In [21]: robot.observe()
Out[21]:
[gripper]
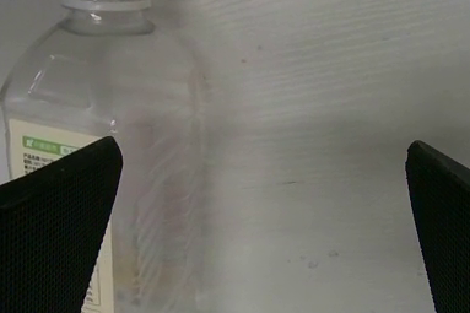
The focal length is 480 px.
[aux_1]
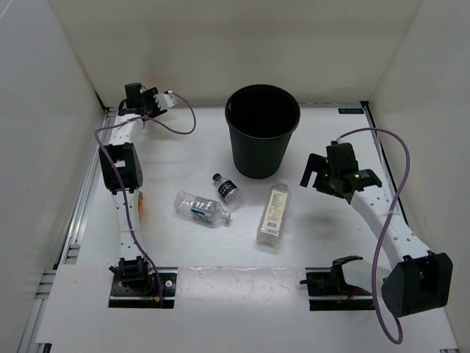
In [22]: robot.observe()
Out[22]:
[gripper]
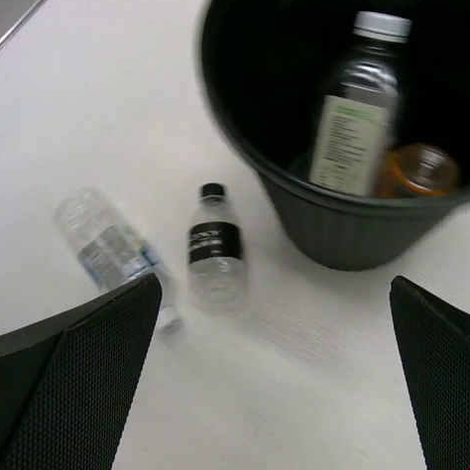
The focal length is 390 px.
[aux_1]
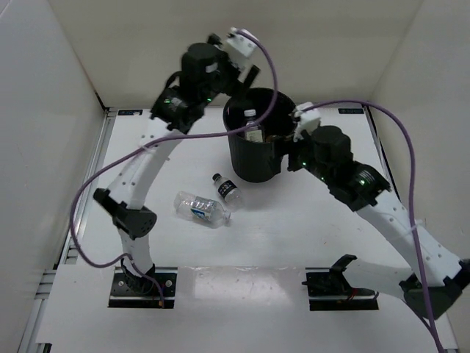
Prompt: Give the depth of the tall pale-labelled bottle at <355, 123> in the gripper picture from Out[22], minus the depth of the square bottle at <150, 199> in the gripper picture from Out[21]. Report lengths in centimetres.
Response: 10.6 centimeters

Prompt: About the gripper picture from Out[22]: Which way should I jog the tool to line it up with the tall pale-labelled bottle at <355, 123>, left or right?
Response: right

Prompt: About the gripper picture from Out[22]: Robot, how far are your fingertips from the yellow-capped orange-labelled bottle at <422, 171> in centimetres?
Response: 26.6 centimeters

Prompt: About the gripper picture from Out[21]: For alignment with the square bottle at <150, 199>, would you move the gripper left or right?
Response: left

